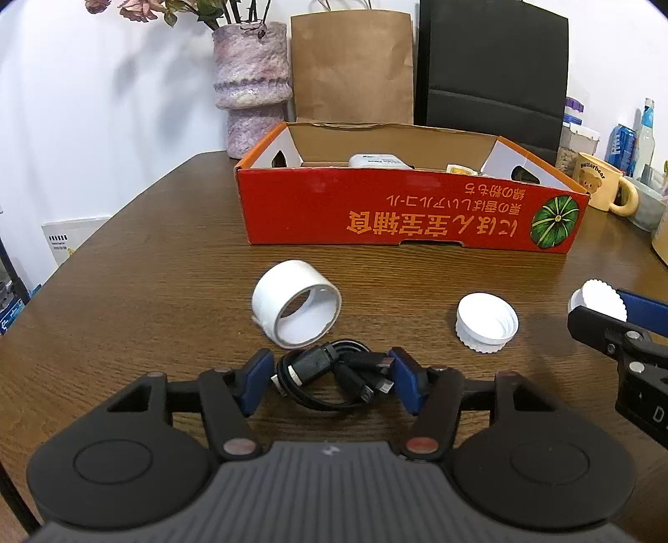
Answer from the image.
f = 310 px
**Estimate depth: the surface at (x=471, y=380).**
About 10.1 cm.

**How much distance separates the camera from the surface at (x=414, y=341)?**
About 18.2 cm.

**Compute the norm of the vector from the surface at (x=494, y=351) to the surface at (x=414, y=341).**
About 5.3 cm.

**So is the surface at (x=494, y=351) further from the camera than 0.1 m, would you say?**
Yes.

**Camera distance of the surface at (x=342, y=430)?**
About 13.8 cm.

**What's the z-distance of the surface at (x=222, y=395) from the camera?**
About 8.2 cm.

